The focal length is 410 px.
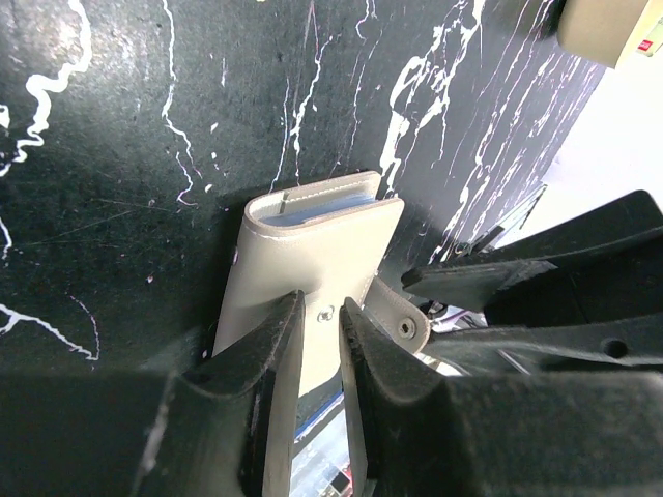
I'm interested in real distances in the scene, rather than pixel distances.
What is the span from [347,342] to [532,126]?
360 millimetres

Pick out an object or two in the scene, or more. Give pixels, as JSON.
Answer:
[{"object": "pale blue card", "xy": [326, 207]}]

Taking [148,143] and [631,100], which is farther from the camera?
[631,100]

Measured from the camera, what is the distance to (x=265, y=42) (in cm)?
9.5

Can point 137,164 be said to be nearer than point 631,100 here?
Yes

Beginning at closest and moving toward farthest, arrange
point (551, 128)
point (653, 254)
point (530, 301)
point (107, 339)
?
point (107, 339) < point (653, 254) < point (530, 301) < point (551, 128)

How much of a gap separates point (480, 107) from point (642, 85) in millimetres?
478

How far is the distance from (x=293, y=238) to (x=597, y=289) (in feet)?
0.54

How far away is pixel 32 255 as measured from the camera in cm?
8.0

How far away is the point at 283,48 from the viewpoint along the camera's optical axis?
0.10 m

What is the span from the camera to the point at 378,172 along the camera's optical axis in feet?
0.58

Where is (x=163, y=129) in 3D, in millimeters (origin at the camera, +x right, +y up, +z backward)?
(-35, 26, -88)

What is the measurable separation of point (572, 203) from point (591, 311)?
55.4cm

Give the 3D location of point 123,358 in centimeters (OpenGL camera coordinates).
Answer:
(-5.9, -3.2, -11.8)

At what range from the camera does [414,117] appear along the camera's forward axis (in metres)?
0.18

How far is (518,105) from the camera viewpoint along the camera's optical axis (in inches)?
11.60

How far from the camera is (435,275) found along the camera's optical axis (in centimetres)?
19.0

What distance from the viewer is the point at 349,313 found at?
121 mm
